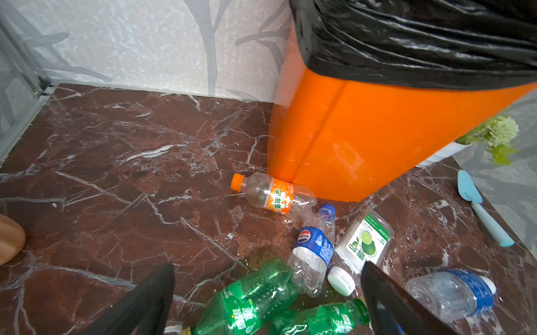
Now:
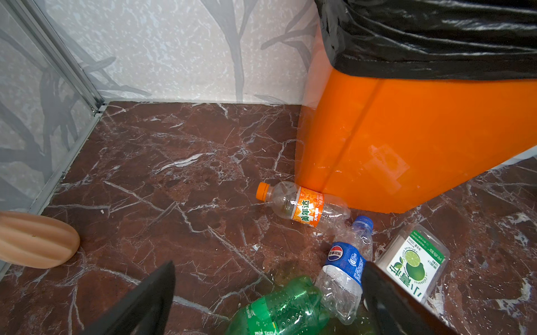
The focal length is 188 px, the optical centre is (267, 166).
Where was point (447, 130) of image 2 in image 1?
[393, 127]
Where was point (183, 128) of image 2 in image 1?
[151, 118]
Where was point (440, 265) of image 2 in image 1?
[386, 242]
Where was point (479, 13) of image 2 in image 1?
[414, 35]
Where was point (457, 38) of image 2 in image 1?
[399, 53]
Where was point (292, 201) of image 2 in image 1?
[265, 191]
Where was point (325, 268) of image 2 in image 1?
[295, 250]
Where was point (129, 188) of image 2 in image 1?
[89, 180]
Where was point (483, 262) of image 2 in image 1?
[417, 239]
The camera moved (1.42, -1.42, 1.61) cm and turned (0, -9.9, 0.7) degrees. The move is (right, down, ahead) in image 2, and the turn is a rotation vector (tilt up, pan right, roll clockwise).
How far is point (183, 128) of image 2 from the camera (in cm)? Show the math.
Match in image 1: (151, 118)
Lens distortion: small
Corrected for the turn = (151, 118) rotated by (0, 9.9, -0.7) degrees = (191, 123)
Shift in x = 191 − 183 = 8 px, too small to triangulate
Depth by eye ≈ 45.6 cm
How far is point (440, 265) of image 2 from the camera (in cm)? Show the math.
Match in image 1: (386, 242)
Lens distortion: small, but non-square pixels can throw off triangulation
Depth by eye ≈ 28.7 cm
